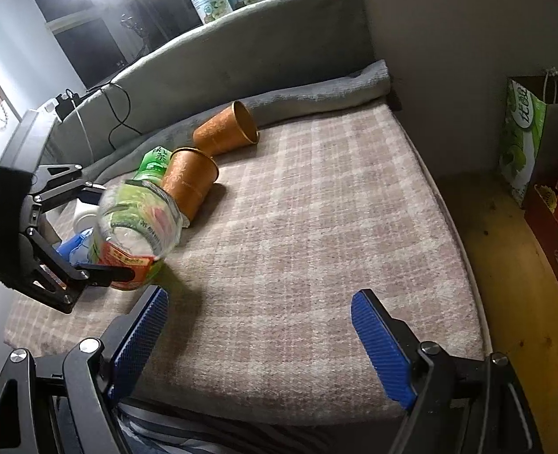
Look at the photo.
1. Guess how far pixel x=40, y=168 is from the lens. (in millimeters) Return JSON.
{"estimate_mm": 192}
2. I want the depth gap: how far behind pixel x=195, y=195 is pixel x=159, y=122, in millimeters? Return JSON.
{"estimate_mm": 177}
3. What's the as-the-crow-flies distance from pixel x=195, y=195 to pixel x=218, y=223, in millimeters? Return JSON.
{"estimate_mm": 45}
4. If I'm looking through this camera, how far away is pixel x=218, y=223, in millimeters? Return JSON.
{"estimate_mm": 314}
5. Ranking pixel x=463, y=84 and pixel x=452, y=267 by distance from the camera, which comes out farther? Return JSON.
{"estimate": "pixel x=463, y=84"}
6. Tell me the distance from the viewpoint to pixel x=482, y=277. (in millimeters) Return JSON.
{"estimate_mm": 383}
7. Measure the straight-line distance from pixel x=452, y=267 to pixel x=40, y=168. (in millimeters) Return JSON.
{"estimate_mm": 380}
